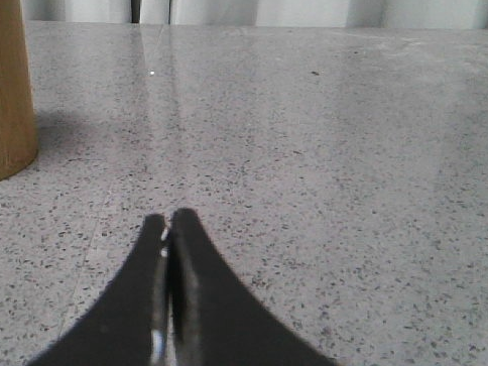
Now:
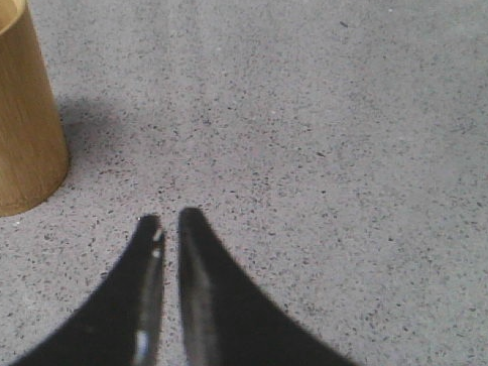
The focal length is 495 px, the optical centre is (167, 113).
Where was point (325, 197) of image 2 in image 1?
[303, 181]
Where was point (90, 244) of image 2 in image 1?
[50, 210]
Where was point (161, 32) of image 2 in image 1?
[141, 74]
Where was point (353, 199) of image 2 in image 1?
[332, 183]
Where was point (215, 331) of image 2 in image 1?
on the gripper
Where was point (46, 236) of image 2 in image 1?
[3, 204]
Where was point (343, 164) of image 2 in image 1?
[320, 160]
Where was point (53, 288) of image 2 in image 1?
[3, 244]
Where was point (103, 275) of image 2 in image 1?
[61, 235]
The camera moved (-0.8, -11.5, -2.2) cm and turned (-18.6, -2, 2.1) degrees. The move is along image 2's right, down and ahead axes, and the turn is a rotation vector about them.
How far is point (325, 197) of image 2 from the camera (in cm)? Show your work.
In image 1: (303, 181)
Lens distortion: small
Without the rotation = (303, 181) rotated by (18.6, 2, -2.1) degrees = (323, 13)
Disparity in y = 13 - 197 = -184 px
Pixels from centre = 13 - 113 = -100 px
Depth = (focal length × move down - pixels from centre × move ahead) / disparity = (495 × (-11.5) - (-100) × (-2.2)) / (-184) = (-5692.5 - 220) / (-184) = -5912.5 / (-184) = 32.1 cm
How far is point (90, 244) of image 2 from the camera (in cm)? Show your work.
In image 1: (50, 210)
Lens distortion: small
Without the rotation = (50, 210) rotated by (18.6, 2, -2.1) degrees = (70, 51)
Disparity in y = 51 - 244 = -193 px
Pixels from centre = 51 - 113 = -62 px
Depth = (focal length × move down - pixels from centre × move ahead) / disparity = (495 × (-11.5) - (-62) × (-2.2)) / (-193) = (-5692.5 - 136.4) / (-193) = -5828.9 / (-193) = 30.2 cm
